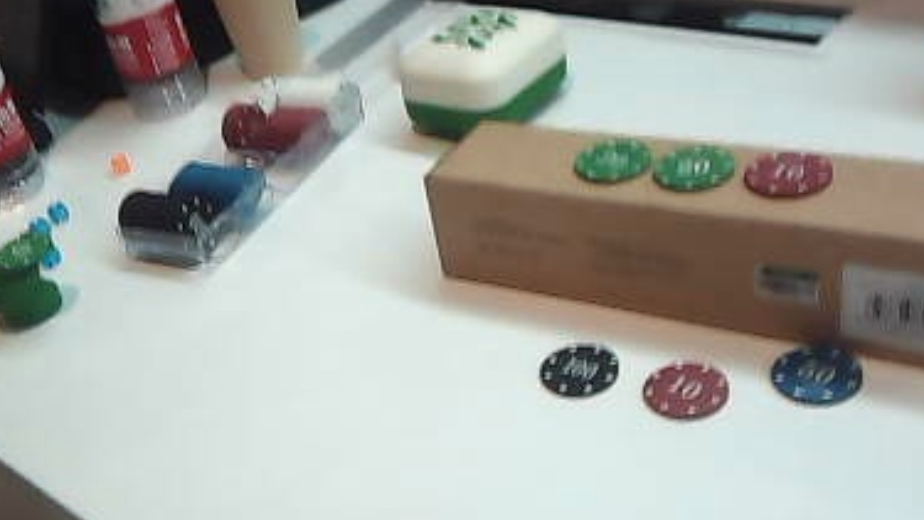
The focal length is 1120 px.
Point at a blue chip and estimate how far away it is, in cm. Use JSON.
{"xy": [821, 373], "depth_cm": 51.5}
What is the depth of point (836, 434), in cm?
48.6
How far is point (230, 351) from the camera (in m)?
0.643
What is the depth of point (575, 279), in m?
0.594
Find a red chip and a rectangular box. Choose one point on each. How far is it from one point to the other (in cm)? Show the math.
Red chip: at (691, 390), depth ≈ 52.7 cm
Rectangular box: at (915, 262), depth ≈ 47.8 cm
Gap across the image ≈ 9.8 cm
Depth gap = 52.7 − 47.8 = 4.9 cm
Straight-line distance = √(gap across the image² + depth gap²) = √(9.8² + 4.9²) = 11.0 cm
